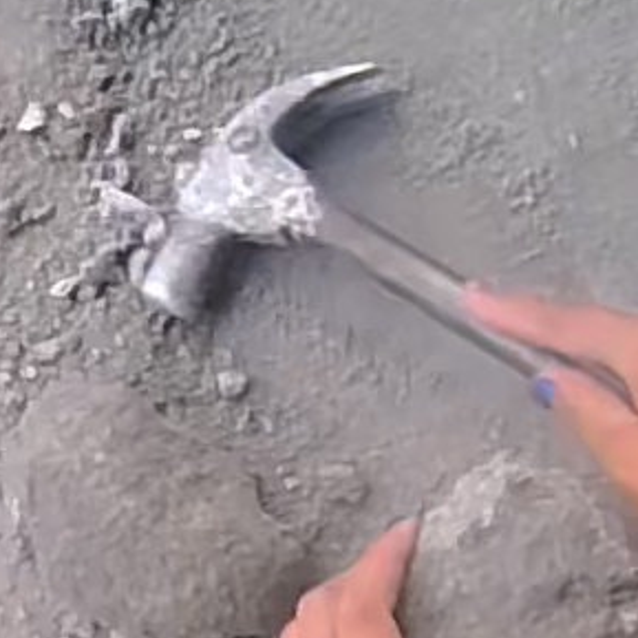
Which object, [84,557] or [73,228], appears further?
[73,228]

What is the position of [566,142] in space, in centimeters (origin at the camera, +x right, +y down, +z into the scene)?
(9.9, -7.0, 50.6)

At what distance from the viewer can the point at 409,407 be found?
50.4cm

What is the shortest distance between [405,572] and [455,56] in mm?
224

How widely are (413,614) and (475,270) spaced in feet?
0.530

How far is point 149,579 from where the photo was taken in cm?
46.1

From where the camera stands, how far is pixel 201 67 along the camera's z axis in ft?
1.733

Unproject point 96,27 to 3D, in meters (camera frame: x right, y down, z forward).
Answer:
(-0.095, -0.123, 0.531)

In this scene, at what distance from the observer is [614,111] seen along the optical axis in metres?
0.505

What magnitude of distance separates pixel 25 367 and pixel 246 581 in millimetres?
139

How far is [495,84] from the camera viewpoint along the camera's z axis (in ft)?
1.678

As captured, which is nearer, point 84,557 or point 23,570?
point 84,557

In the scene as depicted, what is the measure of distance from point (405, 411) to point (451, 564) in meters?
0.119

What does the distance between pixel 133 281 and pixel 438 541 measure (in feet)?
0.608

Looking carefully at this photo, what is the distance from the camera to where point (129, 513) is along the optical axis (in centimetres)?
45.7

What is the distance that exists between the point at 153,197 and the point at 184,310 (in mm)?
56

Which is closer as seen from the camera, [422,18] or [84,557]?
[84,557]

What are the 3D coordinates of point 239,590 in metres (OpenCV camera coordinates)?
(-0.030, 0.103, 0.463)

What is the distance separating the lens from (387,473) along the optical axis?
501mm

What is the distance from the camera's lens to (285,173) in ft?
1.618

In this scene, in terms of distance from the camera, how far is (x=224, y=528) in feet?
1.517
